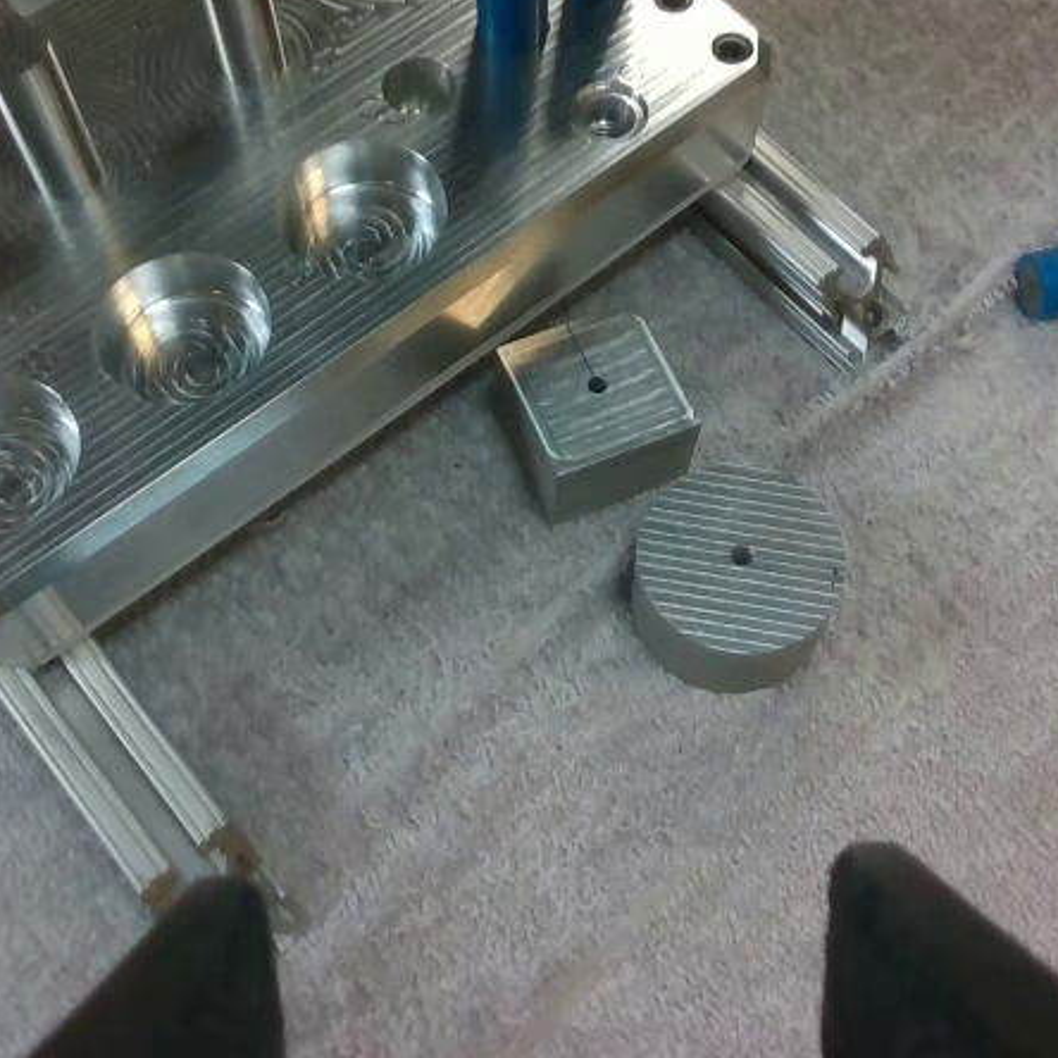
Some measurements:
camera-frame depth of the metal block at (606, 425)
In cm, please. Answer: 35.6
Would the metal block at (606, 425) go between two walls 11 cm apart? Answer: yes
